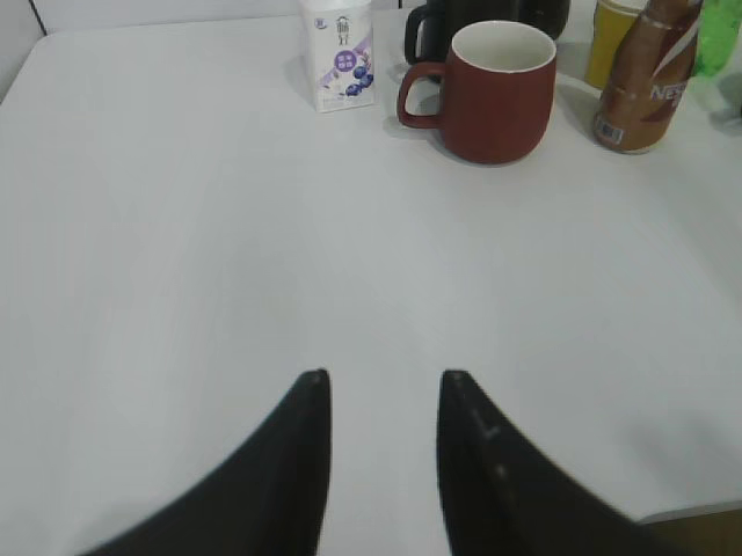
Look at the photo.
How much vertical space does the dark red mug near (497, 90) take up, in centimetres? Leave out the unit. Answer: 8.7
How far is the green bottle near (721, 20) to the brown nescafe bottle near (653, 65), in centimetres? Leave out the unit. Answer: 16.2
